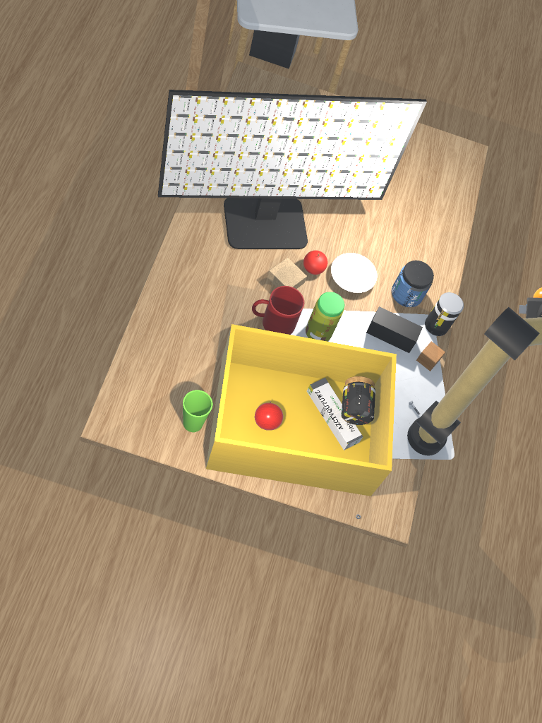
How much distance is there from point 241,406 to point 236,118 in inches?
26.77

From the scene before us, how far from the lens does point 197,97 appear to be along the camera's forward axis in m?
2.008

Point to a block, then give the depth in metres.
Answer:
(394, 330), 2.314 metres

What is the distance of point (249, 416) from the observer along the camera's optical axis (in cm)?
219.2

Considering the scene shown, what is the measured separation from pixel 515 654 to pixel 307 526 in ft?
2.440

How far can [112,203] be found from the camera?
10.769ft

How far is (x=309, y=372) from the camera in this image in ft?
7.398

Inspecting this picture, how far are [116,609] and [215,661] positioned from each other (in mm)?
324

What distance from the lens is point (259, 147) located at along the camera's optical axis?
2186 millimetres

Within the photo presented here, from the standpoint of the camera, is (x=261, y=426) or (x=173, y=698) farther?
(x=173, y=698)

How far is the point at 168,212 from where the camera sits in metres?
3.307

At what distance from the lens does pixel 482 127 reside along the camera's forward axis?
3797mm

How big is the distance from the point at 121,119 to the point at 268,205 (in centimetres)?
130.7

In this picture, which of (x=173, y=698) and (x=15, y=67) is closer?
(x=173, y=698)

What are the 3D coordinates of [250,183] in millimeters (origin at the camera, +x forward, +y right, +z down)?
(2306, -51, -454)

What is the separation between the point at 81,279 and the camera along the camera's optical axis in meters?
3.111

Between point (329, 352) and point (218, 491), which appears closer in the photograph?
point (329, 352)

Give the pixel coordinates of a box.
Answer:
(334,414)

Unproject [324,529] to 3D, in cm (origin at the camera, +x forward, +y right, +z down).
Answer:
(284.6, 17.0, 53.1)
